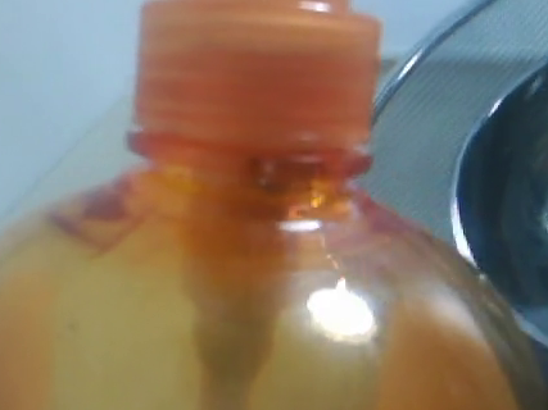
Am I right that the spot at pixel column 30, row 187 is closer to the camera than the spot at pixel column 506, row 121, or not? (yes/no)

no

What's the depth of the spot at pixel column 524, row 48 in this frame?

It's about 253 mm away.

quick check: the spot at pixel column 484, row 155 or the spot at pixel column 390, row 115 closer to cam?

Going with the spot at pixel column 484, row 155.

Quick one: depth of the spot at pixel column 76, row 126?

About 543 mm from the camera.

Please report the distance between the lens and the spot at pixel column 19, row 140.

Depth: 511 mm.

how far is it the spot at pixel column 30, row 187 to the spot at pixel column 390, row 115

Best guess: 364 mm.

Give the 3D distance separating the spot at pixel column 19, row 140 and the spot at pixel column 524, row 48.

About 401 mm, straight-line.

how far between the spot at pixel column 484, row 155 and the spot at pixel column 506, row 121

I'd say 15 mm.

